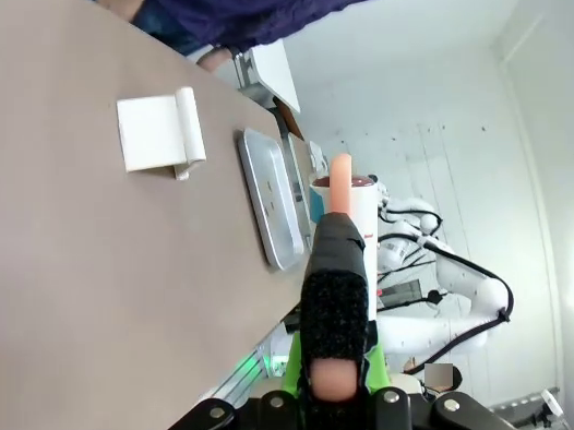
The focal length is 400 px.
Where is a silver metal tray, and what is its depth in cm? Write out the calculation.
Location: (261, 153)
Edge pixels: (255, 131), (289, 267)
Apparent size = sqrt((289 - 255)^2 + (267 - 131)^2) = 140 px
Physical size ≈ 36.5 cm
Depth = focal length * physical size / apparent size = 400 * 36.5 / 140 = 104.3 cm
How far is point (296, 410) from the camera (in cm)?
9.7
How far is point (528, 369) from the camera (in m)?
3.520
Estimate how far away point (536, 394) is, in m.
3.497
